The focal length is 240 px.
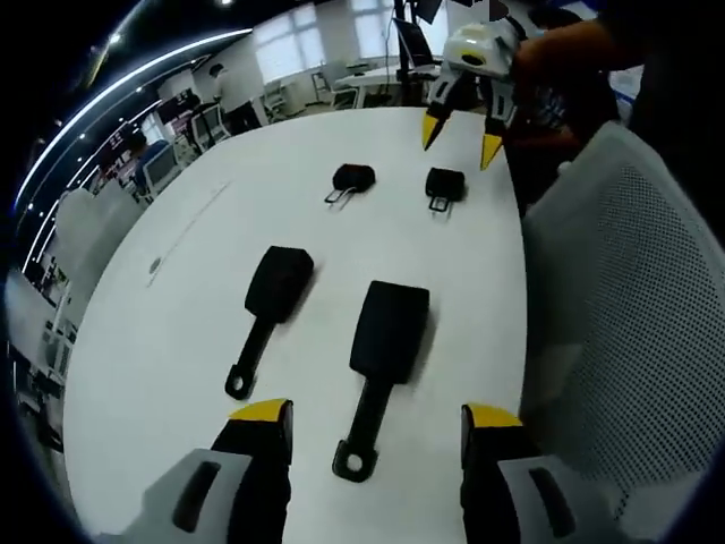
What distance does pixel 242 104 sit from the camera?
220.1cm

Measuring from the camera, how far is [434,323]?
0.190 meters

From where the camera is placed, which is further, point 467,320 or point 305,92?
point 305,92

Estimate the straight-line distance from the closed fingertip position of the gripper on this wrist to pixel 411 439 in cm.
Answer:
6.1

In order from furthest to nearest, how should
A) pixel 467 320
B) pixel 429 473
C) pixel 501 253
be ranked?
1. pixel 501 253
2. pixel 467 320
3. pixel 429 473

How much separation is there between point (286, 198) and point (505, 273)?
300 millimetres

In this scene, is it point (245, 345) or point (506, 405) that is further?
point (245, 345)

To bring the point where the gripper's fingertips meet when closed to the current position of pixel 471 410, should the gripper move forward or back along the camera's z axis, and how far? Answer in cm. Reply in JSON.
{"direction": "back", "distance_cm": 2.5}

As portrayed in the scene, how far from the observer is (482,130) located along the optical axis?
387 mm

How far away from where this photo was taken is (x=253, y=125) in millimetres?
2485

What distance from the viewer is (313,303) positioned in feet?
0.706

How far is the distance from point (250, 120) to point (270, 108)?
1.964 feet

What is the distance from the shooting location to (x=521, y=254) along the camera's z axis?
0.701ft

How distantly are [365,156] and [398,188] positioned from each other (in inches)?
4.54

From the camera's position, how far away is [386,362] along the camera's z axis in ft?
0.507

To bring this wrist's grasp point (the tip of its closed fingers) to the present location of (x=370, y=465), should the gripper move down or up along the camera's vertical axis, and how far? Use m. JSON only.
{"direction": "down", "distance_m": 0.063}

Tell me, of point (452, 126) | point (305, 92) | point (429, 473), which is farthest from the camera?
point (305, 92)

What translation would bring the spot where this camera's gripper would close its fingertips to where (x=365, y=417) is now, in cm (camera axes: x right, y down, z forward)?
(-0.8, 3.1, 3.3)

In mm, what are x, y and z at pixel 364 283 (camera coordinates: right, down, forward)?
(-7, -3, 219)

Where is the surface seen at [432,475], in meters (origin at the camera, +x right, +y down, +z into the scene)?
(0.042, 0.132, 0.126)

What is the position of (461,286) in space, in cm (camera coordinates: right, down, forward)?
(8.0, -0.1, 20.4)

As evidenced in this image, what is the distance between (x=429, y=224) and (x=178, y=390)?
33.3cm

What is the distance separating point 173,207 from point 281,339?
0.518 metres

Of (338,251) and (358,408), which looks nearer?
(358,408)

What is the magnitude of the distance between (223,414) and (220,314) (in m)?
0.108

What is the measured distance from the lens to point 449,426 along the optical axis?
0.144m

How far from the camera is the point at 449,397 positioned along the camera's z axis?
0.156 metres
